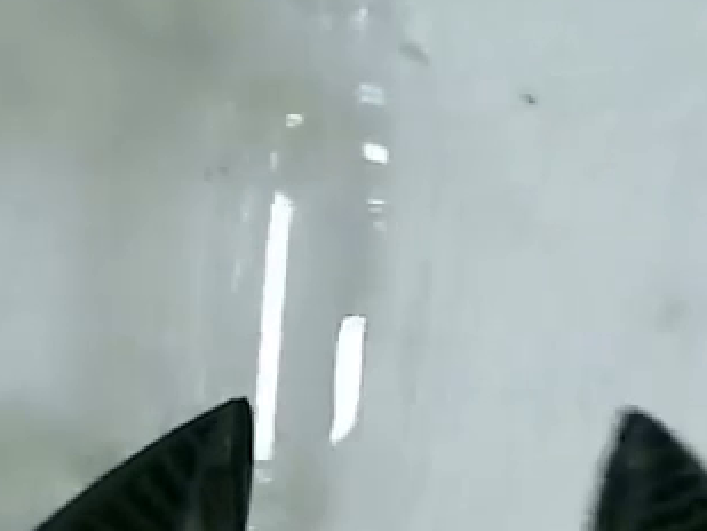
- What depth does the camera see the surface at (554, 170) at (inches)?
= 7.4
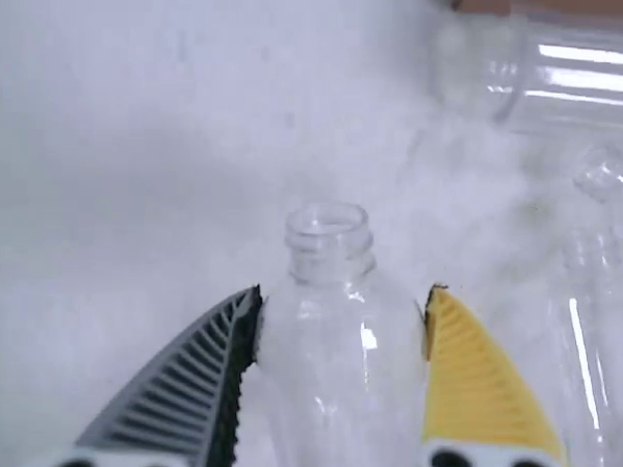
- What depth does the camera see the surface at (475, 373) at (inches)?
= 3.9
